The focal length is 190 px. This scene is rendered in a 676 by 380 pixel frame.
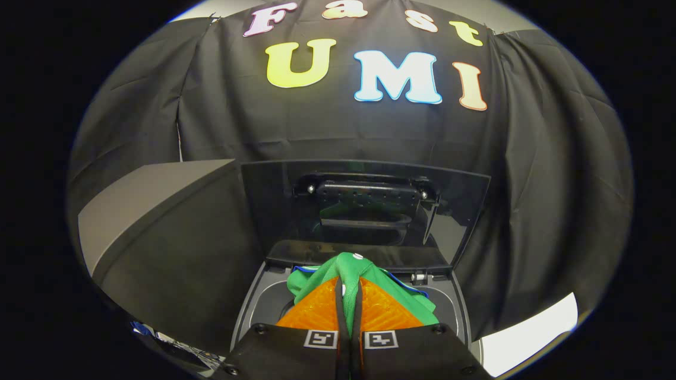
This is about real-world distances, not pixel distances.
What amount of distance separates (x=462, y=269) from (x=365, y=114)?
107.3 centimetres

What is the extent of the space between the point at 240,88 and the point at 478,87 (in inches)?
42.04

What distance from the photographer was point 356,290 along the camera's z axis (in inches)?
4.24

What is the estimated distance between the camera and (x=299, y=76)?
27.15 inches

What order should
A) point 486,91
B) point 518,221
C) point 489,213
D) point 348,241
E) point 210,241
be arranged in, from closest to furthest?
point 210,241, point 348,241, point 518,221, point 486,91, point 489,213

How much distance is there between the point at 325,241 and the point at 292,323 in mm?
233

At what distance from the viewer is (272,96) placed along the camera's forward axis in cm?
71.6

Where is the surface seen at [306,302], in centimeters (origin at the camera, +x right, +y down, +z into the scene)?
(-2.0, 7.3, 9.3)

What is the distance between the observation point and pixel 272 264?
0.343 m

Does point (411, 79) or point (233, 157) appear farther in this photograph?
point (233, 157)

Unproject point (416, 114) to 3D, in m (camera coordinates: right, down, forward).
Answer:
(0.302, -0.346, 0.671)

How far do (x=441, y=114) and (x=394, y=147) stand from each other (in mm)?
264

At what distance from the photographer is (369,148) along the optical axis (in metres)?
0.748

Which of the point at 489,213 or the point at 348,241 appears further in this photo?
the point at 489,213

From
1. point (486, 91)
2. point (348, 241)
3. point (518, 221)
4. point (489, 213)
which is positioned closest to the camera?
point (348, 241)

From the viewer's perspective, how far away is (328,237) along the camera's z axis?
0.299 meters

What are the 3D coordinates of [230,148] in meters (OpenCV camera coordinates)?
(-0.500, -0.228, 0.789)

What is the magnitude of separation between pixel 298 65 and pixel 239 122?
0.392 metres

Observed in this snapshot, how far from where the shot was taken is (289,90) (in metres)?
0.708

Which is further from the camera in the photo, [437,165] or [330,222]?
[437,165]

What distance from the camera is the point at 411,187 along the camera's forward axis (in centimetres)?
24.1

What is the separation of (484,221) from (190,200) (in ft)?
3.777

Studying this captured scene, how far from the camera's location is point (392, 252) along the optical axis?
29.7cm
